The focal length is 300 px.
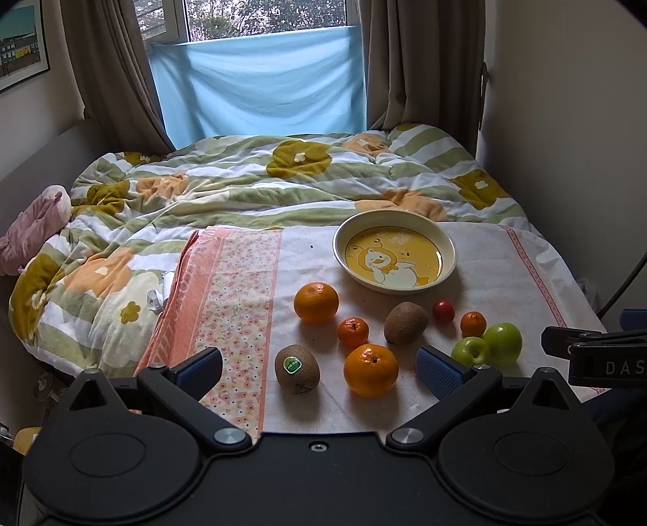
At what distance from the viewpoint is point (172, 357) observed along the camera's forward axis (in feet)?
1.233

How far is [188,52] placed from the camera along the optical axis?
1166mm

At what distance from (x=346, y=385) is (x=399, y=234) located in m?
0.296

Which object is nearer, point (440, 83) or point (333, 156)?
point (333, 156)

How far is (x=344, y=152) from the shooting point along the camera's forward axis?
41.23 inches

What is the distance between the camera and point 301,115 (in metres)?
1.486

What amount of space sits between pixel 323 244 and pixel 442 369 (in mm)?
430

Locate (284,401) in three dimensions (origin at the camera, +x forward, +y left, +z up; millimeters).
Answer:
(334, 39, -141)

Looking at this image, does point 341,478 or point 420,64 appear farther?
point 420,64

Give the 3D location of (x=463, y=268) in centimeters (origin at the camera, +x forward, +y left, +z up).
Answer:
(46.8, -24.4, 2.2)

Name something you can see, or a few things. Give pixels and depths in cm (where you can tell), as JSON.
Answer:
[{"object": "pink plush", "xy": [32, 230]}, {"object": "empty yellow duck bowl", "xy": [445, 242], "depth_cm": 47.6}]

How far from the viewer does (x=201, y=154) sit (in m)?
1.293

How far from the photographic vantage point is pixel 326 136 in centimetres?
134.6

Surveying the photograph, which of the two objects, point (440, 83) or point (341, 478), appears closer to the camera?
point (341, 478)

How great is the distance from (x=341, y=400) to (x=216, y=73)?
1.685 meters

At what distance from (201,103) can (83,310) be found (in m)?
1.308

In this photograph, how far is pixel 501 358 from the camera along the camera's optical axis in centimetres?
31.6

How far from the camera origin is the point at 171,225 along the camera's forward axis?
0.953 m
